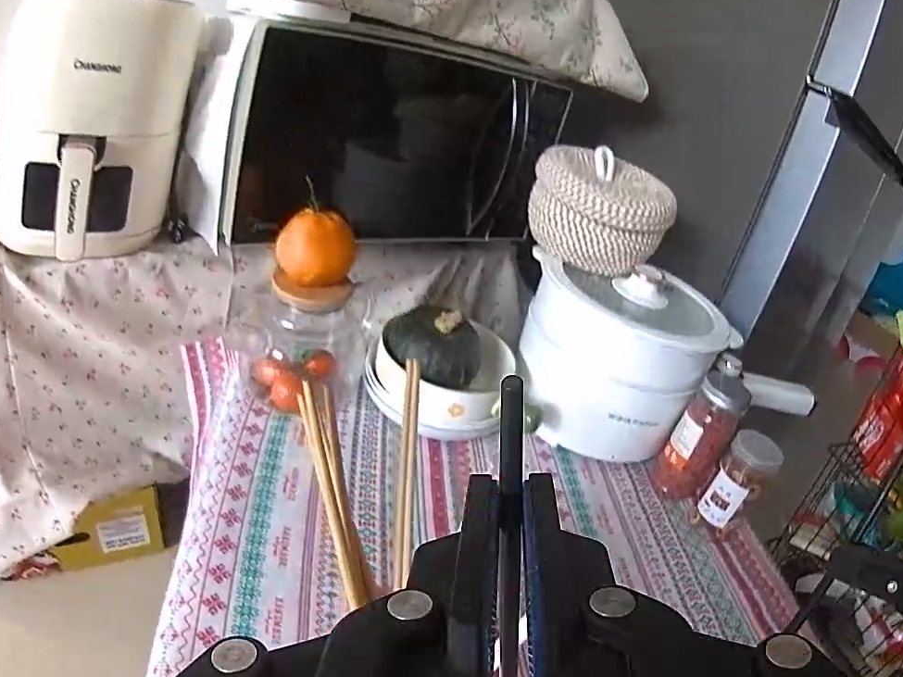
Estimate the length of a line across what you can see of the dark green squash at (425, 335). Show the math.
Real span ≈ 10.6 cm
Edges: (395, 316), (479, 369)
Span in pixels = √((479 − 395)² + (369 − 316)²) = 99 px
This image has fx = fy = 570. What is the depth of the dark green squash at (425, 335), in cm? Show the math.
Depth = focal length × real span ÷ span in pixels = 570 × 10.6 ÷ 99 = 61.0 cm
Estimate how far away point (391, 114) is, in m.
0.615
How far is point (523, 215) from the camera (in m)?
0.851
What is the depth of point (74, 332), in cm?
51.6
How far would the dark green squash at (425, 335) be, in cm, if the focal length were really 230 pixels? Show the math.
Depth = focal length × real span ÷ span in pixels = 230 × 10.6 ÷ 99 = 24.6 cm
